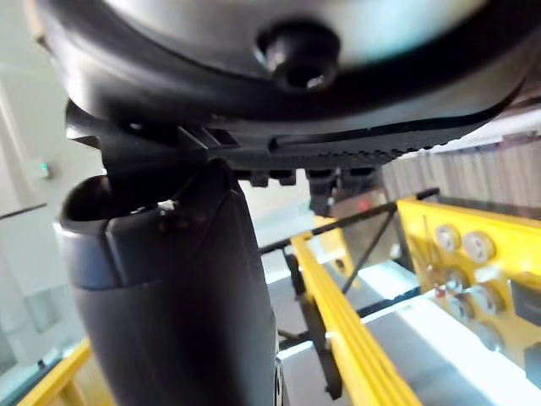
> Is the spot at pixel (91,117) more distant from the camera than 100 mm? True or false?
False
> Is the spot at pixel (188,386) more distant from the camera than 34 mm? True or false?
True
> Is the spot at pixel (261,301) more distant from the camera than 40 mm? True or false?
True
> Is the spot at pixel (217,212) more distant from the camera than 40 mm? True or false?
True
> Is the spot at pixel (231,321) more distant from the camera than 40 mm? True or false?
True
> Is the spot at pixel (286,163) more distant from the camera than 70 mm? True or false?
True
